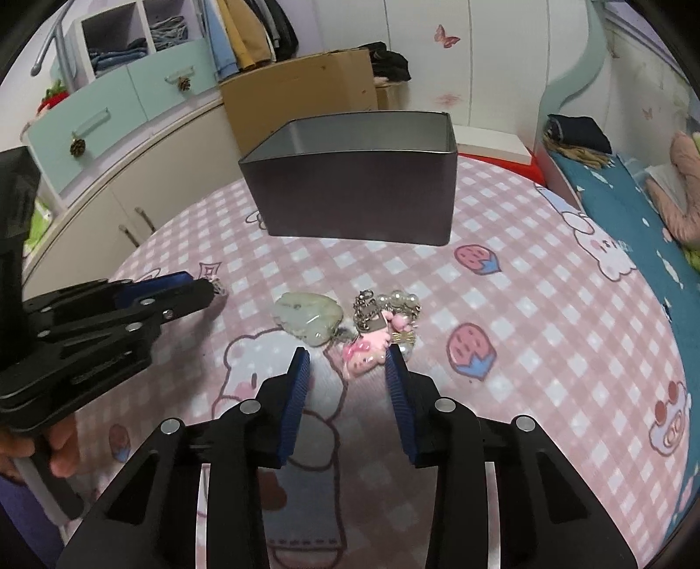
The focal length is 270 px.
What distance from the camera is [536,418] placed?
98 millimetres

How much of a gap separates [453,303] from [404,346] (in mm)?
41

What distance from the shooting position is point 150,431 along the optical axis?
0.122 meters

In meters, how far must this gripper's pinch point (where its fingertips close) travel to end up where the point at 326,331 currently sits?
0.025

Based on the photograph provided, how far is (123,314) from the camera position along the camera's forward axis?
8.8 centimetres

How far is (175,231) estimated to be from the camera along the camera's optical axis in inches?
10.23

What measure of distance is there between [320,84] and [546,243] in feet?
2.406

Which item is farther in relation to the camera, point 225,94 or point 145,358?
point 225,94

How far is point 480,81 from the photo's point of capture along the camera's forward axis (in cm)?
91.4

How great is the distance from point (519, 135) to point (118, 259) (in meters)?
1.798

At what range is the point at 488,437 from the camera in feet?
0.211

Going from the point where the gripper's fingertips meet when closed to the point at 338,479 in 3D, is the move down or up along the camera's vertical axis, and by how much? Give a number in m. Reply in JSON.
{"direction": "down", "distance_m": 0.048}

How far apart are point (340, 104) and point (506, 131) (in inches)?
40.35

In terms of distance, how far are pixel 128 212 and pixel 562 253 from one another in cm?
86.7

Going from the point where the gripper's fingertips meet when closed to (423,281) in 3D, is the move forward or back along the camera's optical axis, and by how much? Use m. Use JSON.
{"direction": "forward", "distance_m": 0.032}

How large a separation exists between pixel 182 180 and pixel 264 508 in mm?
888

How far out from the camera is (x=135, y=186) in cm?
53.7

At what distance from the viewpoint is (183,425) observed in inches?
2.51

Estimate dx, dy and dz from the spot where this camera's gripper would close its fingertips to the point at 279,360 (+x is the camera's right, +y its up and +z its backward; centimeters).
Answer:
(-3.7, -0.2, -1.4)

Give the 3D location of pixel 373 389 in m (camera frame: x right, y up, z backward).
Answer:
(0.014, -0.048, -0.126)

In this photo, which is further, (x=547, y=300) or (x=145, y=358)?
(x=547, y=300)

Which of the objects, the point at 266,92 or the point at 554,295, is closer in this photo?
the point at 554,295

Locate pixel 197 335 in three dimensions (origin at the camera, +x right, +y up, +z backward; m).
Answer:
(-0.101, -0.030, -0.163)

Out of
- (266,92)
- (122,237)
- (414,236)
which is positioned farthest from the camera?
(266,92)

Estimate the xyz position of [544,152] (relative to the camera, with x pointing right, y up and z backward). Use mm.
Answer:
(970, 674, -921)

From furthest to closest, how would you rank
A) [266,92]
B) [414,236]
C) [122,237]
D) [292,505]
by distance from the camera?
[266,92] > [122,237] > [414,236] > [292,505]

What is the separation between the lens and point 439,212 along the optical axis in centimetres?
15.6
